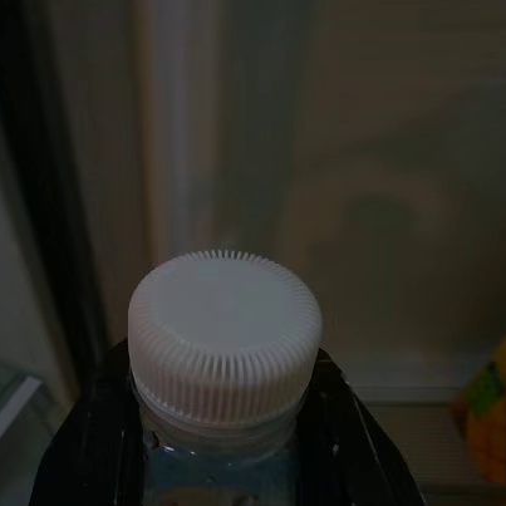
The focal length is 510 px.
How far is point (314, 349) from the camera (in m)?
0.072
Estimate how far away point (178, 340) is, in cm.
6.7
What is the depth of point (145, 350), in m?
0.069
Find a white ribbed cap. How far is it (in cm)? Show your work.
Location: (224, 323)
Edge pixels: (128, 342), (318, 342)
Span in pixels = 318 - 128 = 190 px
Real span ≈ 2.7 cm
Depth = focal length × real span / span in pixels = 510 × 2.7 / 190 = 7.2 cm
